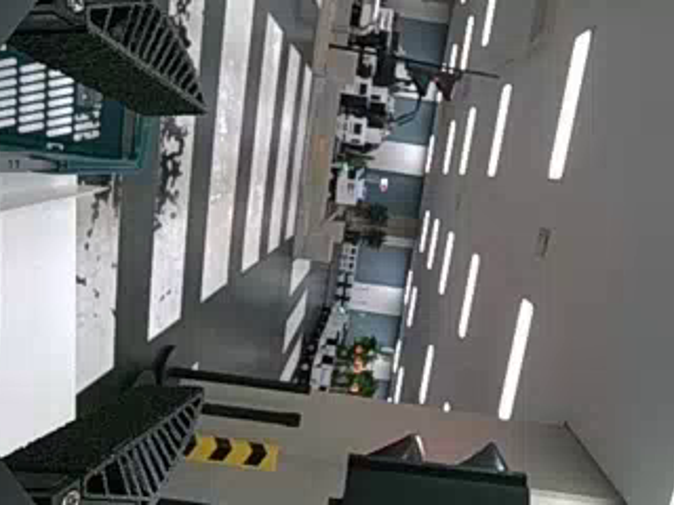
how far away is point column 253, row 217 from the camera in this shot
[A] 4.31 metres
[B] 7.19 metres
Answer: A
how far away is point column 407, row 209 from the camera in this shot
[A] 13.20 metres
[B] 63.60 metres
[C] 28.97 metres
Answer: A
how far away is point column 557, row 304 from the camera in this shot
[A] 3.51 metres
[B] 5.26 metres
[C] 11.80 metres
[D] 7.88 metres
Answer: A
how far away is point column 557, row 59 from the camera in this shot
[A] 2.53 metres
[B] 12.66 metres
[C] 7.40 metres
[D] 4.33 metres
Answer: D
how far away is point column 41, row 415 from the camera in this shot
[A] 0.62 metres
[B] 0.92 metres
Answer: A
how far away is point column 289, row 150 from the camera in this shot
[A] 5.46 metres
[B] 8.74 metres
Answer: A
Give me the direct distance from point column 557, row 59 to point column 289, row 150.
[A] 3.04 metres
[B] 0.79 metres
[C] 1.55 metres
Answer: A
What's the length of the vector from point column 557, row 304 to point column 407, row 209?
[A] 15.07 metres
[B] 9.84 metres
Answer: B
